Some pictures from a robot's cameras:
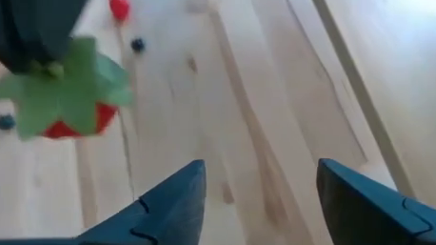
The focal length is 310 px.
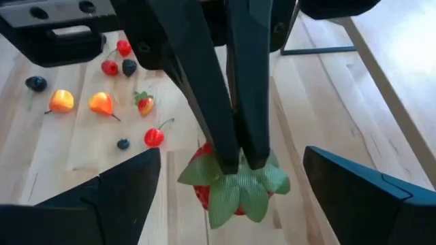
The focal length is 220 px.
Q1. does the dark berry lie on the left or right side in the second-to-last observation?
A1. left

